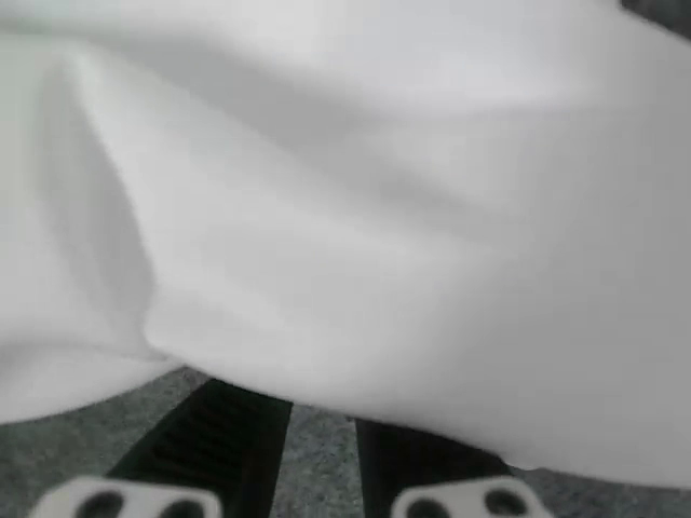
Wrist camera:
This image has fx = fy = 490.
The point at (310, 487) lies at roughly 14.7 cm from the camera.
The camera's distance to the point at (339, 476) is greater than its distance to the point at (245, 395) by 2.7 cm.
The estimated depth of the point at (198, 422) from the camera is 10.6 cm.
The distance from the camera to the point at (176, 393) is 13.9 cm.
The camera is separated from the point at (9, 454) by 14.2 cm.
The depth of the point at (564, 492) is 14.7 cm.
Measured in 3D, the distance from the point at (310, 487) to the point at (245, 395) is 4.8 cm.
